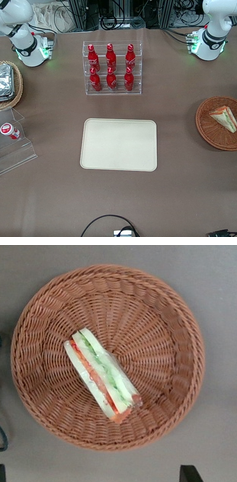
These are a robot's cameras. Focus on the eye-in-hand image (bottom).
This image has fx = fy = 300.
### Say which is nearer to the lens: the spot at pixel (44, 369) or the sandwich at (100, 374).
the sandwich at (100, 374)

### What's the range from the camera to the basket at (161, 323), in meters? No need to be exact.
around 0.47 meters

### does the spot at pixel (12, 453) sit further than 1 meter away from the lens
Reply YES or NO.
NO

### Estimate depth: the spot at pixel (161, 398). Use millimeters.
around 501 millimeters

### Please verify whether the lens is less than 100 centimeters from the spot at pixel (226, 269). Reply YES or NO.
YES

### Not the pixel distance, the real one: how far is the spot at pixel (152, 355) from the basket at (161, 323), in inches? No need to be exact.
around 2 inches

